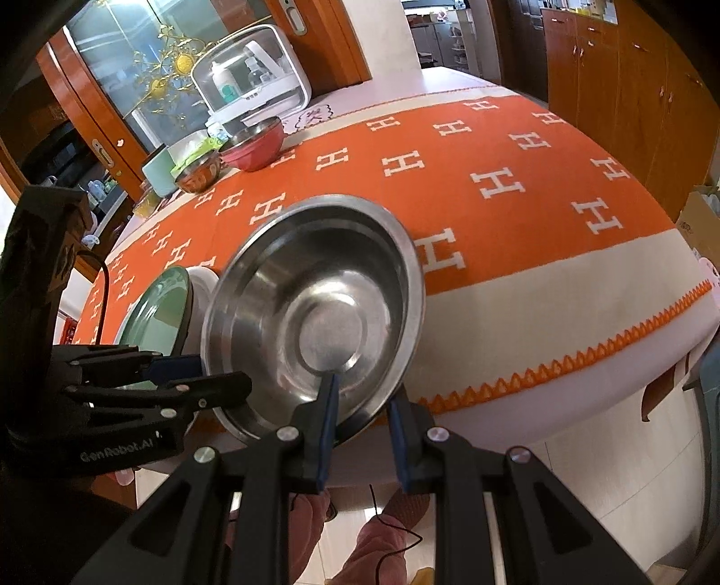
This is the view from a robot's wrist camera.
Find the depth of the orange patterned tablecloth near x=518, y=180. 219mm.
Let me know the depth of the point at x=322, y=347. 178mm.
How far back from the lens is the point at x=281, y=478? 62mm.
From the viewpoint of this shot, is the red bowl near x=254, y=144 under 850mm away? Yes.
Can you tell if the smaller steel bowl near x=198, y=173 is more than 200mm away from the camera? Yes.
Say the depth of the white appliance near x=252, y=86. 489mm.
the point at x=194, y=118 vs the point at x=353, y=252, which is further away The point at x=194, y=118.
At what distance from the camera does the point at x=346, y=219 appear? 159mm.
